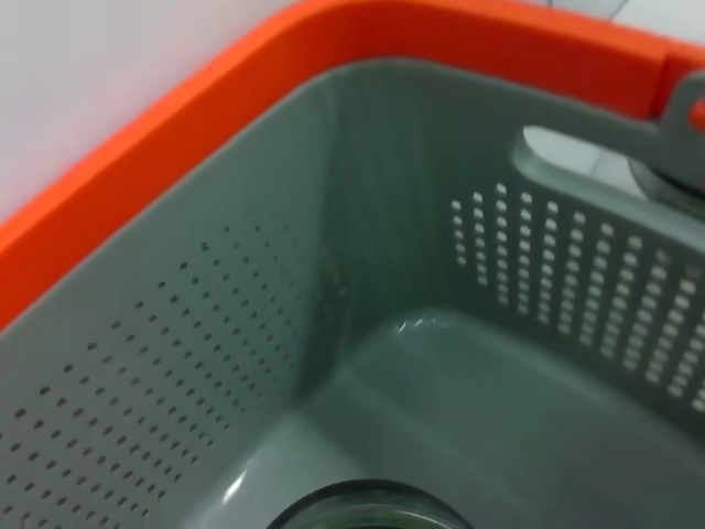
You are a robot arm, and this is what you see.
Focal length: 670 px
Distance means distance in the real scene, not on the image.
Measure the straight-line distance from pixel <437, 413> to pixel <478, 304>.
5.7 cm
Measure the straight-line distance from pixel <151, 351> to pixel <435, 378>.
15.1 cm
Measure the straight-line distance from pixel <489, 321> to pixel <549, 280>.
6.6 cm
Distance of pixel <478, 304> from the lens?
33.1 cm
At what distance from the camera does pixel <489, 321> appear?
33.8 cm
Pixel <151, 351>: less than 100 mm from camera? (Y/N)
N
